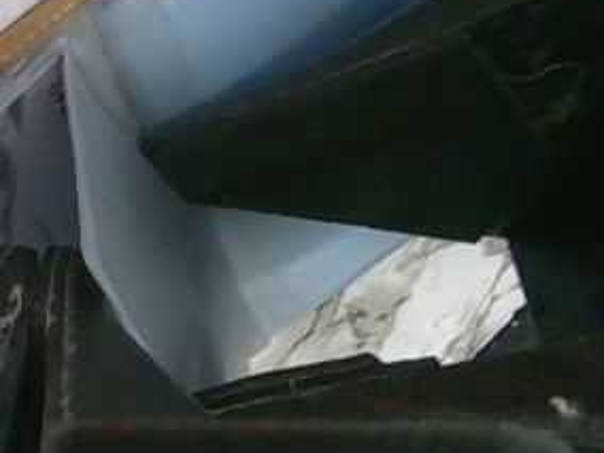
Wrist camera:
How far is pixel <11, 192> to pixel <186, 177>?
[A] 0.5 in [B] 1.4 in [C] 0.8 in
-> B
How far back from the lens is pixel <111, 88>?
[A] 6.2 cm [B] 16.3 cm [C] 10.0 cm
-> B
